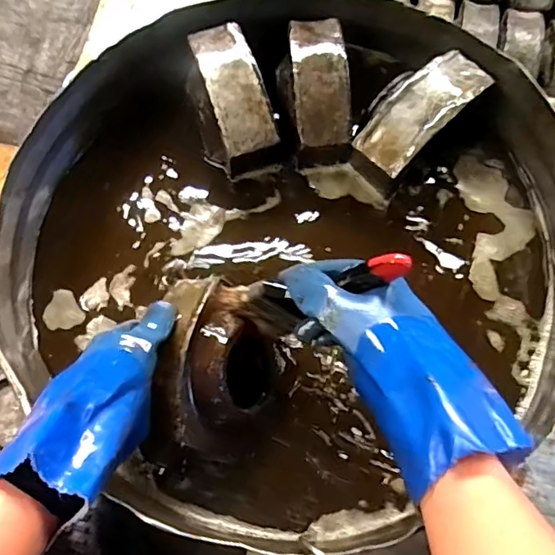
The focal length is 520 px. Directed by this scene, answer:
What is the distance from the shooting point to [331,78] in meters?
0.55

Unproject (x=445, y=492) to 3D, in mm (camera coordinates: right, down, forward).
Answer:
(101, 129, 314)

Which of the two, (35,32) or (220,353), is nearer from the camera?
(220,353)

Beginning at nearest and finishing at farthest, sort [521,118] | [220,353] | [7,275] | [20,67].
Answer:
1. [220,353]
2. [7,275]
3. [521,118]
4. [20,67]

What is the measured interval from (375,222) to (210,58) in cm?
25.2

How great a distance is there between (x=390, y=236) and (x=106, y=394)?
0.34 metres

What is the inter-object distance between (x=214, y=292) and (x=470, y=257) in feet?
0.92

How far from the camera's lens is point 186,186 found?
0.60m

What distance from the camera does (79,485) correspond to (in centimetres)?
32.6

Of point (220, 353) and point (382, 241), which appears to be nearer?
point (220, 353)

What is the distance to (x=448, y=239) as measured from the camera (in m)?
0.57

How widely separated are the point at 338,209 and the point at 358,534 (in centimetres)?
32.8

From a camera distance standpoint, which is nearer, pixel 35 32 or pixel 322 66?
pixel 322 66

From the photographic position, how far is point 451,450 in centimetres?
31.3

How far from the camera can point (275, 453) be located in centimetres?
50.1

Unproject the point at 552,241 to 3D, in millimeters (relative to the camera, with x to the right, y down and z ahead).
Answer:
(292, -39, 558)

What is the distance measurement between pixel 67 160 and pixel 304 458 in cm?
41.3

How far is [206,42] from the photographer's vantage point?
57.5 centimetres

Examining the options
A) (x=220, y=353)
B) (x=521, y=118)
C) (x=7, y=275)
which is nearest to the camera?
(x=220, y=353)

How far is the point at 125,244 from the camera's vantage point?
1.845 feet

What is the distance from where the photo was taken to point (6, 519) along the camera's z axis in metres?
0.32

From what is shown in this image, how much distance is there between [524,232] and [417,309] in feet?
0.84

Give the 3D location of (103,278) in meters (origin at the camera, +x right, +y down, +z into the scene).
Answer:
(-0.182, 0.001, 0.549)
